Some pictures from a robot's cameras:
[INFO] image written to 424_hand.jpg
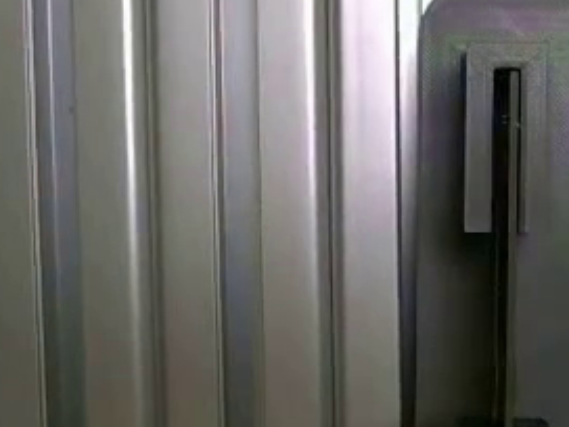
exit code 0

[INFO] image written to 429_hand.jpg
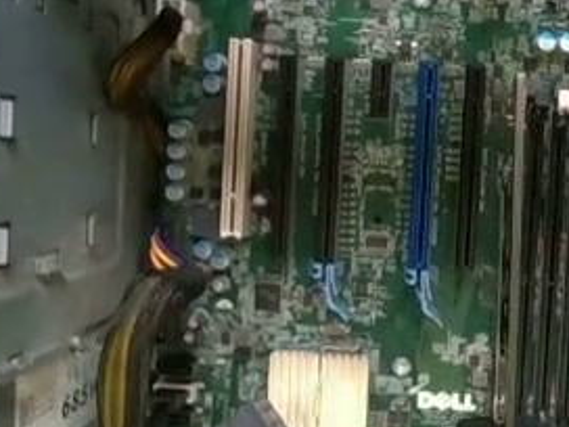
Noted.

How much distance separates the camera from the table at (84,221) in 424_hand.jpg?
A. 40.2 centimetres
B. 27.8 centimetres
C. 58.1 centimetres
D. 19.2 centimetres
D
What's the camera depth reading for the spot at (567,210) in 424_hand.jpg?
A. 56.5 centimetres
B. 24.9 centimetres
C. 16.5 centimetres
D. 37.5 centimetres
C
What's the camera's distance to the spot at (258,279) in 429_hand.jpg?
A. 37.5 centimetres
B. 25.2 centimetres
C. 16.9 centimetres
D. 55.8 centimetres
A
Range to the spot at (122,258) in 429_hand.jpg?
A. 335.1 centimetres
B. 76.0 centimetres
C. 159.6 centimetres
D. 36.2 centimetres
D
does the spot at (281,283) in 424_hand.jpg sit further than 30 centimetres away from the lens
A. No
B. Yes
A
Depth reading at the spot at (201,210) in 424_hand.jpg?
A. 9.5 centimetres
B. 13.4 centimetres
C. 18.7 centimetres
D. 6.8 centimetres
C
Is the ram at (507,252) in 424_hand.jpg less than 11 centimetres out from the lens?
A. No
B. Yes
A
